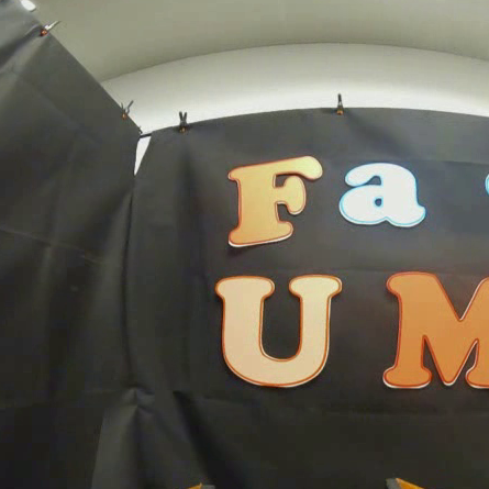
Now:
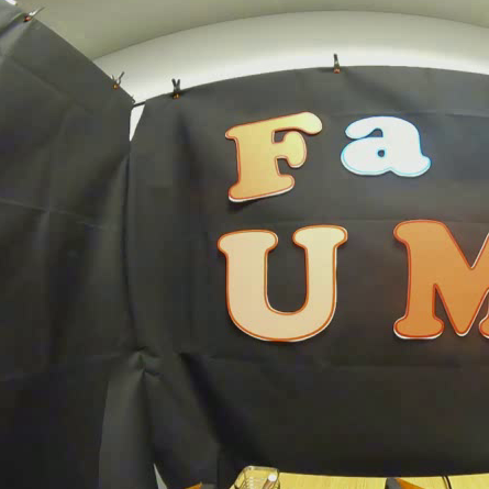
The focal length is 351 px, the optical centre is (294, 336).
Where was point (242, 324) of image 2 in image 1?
[236, 368]
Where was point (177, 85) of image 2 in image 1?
[183, 118]
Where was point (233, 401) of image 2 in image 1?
[223, 440]
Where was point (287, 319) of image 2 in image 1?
[280, 365]
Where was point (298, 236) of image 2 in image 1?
[294, 285]
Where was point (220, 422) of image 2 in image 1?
[211, 461]
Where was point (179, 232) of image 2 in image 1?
[178, 272]
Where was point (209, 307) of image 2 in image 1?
[204, 348]
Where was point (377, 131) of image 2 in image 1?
[375, 178]
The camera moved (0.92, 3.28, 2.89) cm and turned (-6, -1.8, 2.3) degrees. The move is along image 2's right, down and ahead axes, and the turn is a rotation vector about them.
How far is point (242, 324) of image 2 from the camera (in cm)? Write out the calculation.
Match in image 1: (236, 368)
Lens distortion: small
With the camera's turn undone = (236, 368) rotated by (6, 1.8, -2.3) degrees = (248, 333)
Disparity in y = 333 − 324 = 9 px, too small to triangulate
Depth ≈ 84.9 cm
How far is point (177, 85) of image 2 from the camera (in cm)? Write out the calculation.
Match in image 1: (183, 118)
Lens distortion: too large to triangulate
Depth ≈ 81.9 cm
